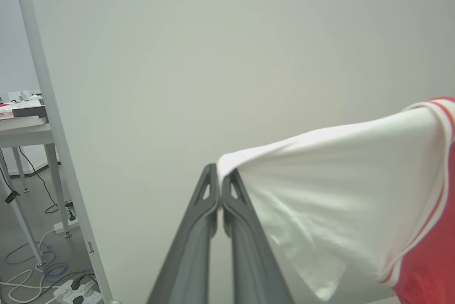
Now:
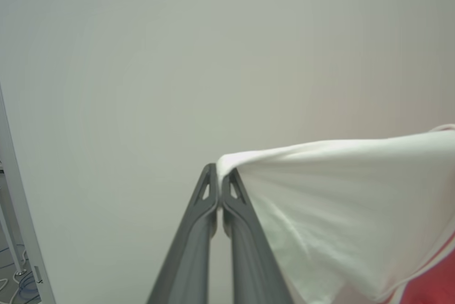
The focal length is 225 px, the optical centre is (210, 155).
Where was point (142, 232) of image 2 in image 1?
[155, 215]
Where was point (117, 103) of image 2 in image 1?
[136, 147]
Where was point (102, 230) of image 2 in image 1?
[131, 216]
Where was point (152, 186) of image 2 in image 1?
[159, 190]
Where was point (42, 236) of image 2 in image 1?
[94, 224]
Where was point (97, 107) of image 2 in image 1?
[125, 150]
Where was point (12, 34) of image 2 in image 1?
[69, 113]
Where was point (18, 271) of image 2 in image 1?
[39, 263]
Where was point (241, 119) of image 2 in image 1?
[204, 151]
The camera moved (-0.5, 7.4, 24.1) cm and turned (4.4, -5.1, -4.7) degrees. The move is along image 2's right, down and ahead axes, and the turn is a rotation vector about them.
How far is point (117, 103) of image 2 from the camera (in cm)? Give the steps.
Match in image 1: (136, 147)
Lens distortion: small
Corrected for the turn = (136, 147) rotated by (-4.4, 5.1, 4.7) degrees = (158, 159)
Parallax in y = 159 - 103 = 56 px
Pixels from centre = 159 - 155 = 4 px
Depth = (focal length * move down - pixels from centre * move ahead) / parallax = (225 * 7.4 - 4 * 24.1) / 56 = (1665 - 96.4) / 56 = 1568.6 / 56 = 28.0 cm
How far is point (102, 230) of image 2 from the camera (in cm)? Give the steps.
Match in image 1: (131, 216)
Lens distortion: small
Corrected for the turn = (131, 216) rotated by (-4.4, 5.1, 4.7) degrees = (146, 227)
Parallax in x = 146 - 102 = 44 px
Pixels from centre = 146 - 210 = -64 px
Depth = (focal length * move right - pixels from centre * move ahead) / parallax = (225 * (-0.5) - (-64) * 24.1) / 44 = (-112.5 - (-1542.4)) / 44 = 1429.9 / 44 = 32.5 cm
